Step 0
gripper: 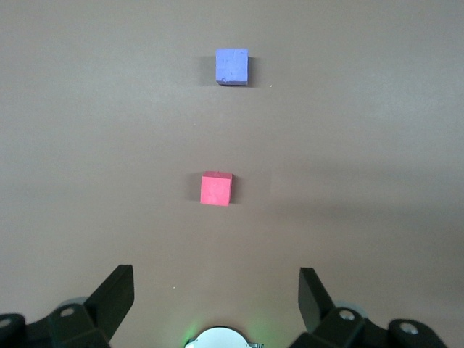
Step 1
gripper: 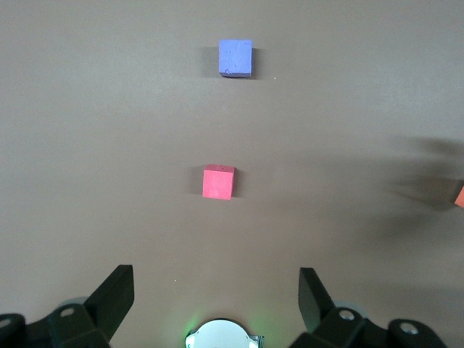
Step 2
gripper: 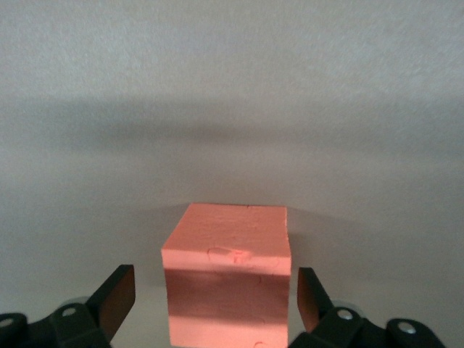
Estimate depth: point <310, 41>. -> 14.7 centimetres, roughly.
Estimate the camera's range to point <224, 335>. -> I'd say 13.6 centimetres.
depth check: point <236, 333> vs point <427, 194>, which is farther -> I'd go with point <427, 194>.
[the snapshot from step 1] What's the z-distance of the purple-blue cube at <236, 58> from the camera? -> Its depth is about 52.3 centimetres.
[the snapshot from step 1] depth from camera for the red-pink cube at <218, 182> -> Close to 58.0 centimetres.
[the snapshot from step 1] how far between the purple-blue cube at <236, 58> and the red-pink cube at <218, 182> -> Roughly 24.2 centimetres in a straight line.
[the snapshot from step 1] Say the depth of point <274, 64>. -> Maybe 57.6 centimetres.
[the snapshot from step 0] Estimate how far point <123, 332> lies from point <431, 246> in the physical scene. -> 79.5 centimetres or so.
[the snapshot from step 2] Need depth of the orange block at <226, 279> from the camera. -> The orange block at <226, 279> sits about 12.7 centimetres away.
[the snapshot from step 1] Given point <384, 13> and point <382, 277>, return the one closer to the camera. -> That's point <384, 13>.
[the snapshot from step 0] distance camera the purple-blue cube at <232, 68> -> Maybe 53.5 centimetres.
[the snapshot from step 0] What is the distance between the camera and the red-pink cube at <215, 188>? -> Close to 58.6 centimetres.
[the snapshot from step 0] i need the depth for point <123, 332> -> Estimated at 73.2 centimetres.
